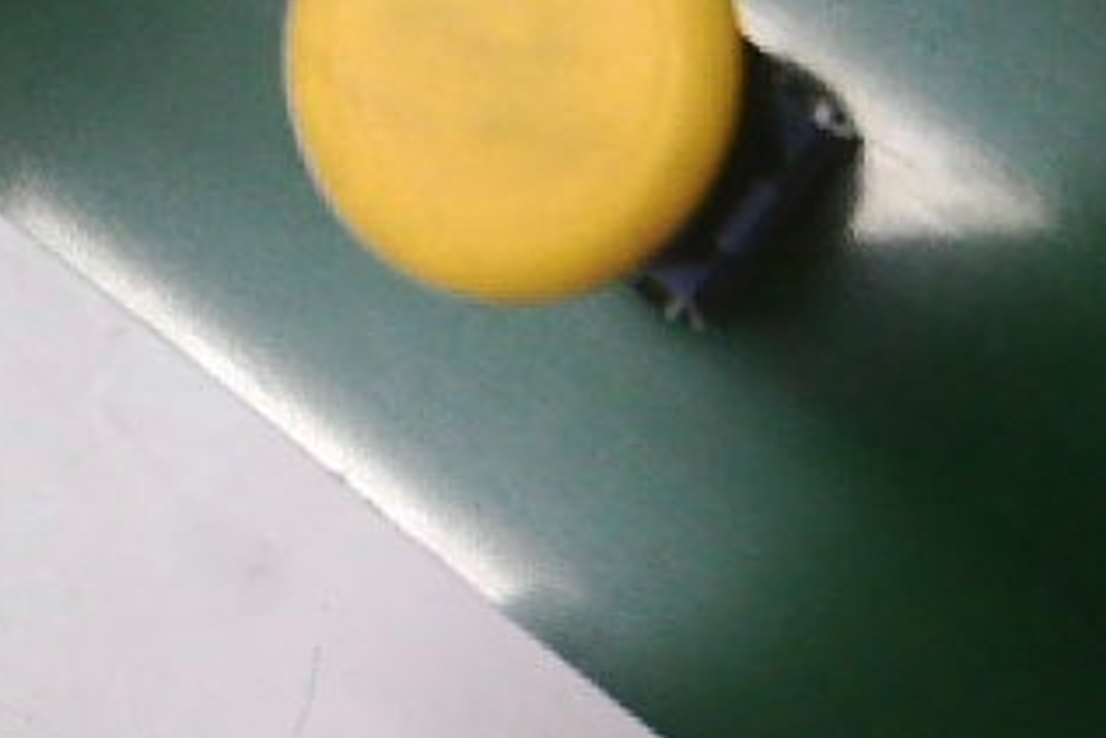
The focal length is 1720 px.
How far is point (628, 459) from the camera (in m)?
0.215
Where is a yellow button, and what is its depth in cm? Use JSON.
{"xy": [516, 47], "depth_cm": 13.0}
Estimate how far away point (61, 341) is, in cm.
30.6
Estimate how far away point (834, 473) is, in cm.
20.9
